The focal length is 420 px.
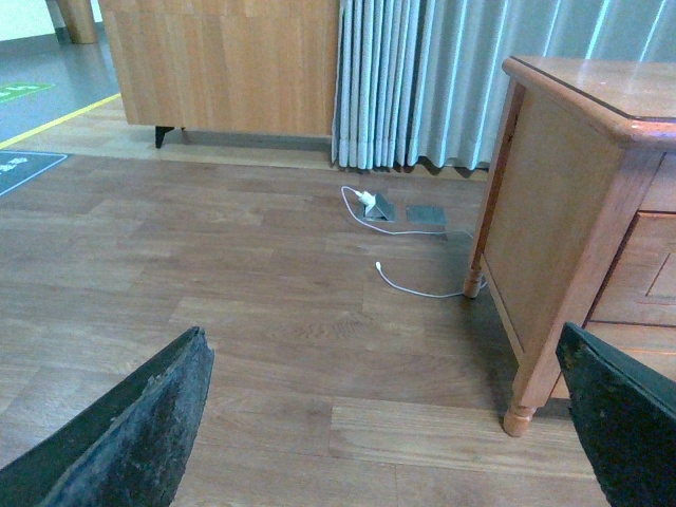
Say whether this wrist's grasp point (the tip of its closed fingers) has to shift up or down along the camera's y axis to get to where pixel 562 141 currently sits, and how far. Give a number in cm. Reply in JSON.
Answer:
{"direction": "up", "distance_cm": 17.5}

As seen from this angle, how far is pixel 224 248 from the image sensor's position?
1.129 metres

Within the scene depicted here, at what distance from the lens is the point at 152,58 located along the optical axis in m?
1.551

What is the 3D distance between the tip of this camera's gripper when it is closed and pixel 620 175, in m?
0.426

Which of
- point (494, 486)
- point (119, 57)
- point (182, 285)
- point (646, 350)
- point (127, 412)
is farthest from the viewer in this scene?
point (119, 57)

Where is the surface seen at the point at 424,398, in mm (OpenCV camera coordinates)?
(154, 248, 750)

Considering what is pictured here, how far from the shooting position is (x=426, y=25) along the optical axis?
133.4 cm

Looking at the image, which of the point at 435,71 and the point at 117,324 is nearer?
the point at 117,324

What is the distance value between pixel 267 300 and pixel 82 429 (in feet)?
2.992

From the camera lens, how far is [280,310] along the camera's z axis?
3.091 feet

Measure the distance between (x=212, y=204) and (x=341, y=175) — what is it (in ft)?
1.614

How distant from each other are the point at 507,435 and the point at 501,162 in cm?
48.9

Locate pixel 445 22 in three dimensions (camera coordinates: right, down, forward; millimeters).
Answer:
(347, -766, 1352)

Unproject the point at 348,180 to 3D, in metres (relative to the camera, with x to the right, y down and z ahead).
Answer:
(0.037, -0.291, 1.547)

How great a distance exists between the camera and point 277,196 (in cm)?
140.3

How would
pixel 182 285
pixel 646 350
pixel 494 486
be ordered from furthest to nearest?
pixel 182 285 → pixel 494 486 → pixel 646 350

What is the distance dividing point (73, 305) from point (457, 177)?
1.318m

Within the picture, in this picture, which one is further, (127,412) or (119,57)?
(119,57)

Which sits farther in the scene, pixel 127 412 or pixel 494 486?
pixel 494 486

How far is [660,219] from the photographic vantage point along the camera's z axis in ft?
1.434

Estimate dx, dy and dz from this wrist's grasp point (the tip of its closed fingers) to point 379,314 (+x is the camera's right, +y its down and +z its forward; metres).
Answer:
(0.085, 0.101, 0.843)

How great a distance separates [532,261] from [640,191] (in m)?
0.221

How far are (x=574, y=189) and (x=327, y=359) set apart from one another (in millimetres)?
523

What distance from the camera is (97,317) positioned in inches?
35.57

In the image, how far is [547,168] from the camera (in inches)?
23.11

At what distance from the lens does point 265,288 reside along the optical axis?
3.279ft

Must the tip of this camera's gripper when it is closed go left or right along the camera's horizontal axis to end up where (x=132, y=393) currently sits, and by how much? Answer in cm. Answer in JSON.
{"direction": "left", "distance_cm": 4.5}
